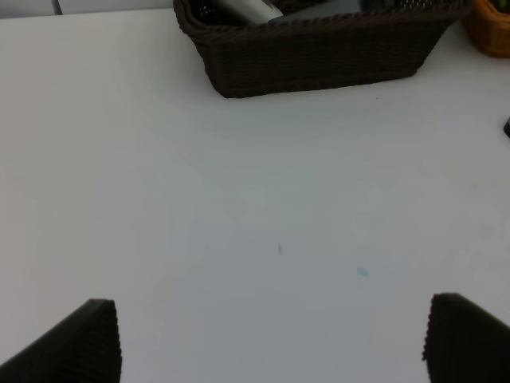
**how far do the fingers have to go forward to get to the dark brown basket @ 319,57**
That'd be 41.9 cm.

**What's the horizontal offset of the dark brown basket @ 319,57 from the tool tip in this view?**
My estimate is 6.1 cm to the right.

